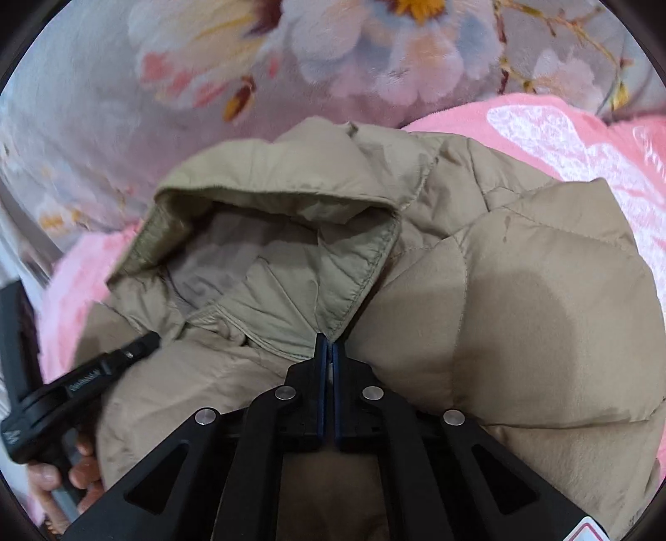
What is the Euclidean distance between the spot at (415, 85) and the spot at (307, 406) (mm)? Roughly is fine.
Approx. 289 mm.
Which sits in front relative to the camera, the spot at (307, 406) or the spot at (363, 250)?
The spot at (307, 406).
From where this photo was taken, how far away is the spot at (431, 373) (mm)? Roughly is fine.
Approx. 87 mm.
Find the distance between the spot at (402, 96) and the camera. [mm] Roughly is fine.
Approx. 217 mm.
